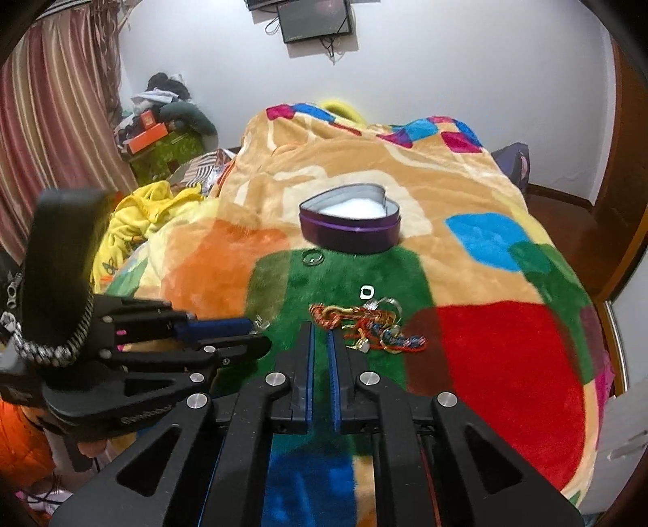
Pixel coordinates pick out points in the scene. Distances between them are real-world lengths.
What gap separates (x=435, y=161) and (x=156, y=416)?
18.52 inches

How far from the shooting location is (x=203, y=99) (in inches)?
54.37

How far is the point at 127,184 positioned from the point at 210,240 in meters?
1.901

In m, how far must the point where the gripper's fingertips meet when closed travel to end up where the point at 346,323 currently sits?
0.048

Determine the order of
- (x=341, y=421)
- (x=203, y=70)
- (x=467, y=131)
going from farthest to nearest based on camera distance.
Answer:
1. (x=203, y=70)
2. (x=467, y=131)
3. (x=341, y=421)

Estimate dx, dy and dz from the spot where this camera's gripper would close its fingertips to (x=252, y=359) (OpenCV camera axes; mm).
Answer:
(-42, 23, 25)

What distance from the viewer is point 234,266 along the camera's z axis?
21.2 centimetres

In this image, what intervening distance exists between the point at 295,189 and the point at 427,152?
0.484 m

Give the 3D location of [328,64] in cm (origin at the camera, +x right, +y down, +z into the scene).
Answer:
(7.5, -118.0, 109.5)

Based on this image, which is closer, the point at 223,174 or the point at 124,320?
the point at 124,320

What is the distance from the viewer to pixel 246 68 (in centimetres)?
118.5

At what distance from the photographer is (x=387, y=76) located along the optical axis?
106.3 cm

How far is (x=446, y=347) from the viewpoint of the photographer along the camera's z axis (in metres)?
0.142

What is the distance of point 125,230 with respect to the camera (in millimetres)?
544

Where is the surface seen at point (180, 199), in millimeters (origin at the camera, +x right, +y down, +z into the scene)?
(-348, -177, 561)

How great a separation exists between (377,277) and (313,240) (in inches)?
3.19

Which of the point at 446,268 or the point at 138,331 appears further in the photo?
the point at 446,268

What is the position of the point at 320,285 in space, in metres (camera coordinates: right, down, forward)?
(0.004, 0.014, 0.207)

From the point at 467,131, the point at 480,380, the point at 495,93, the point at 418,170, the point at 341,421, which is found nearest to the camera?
the point at 341,421

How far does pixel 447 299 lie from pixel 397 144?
26.30 inches

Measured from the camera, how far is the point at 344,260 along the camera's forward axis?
22.5cm

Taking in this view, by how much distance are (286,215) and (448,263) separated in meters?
0.199

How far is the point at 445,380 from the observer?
12.7cm

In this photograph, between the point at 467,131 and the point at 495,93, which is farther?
the point at 495,93

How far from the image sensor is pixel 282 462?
10.5 cm

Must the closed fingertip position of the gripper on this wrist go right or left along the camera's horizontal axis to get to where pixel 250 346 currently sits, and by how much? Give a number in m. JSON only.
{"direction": "left", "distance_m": 0.043}

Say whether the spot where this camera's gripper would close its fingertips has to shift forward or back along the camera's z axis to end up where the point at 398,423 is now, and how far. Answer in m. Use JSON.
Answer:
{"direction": "back", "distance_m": 0.074}
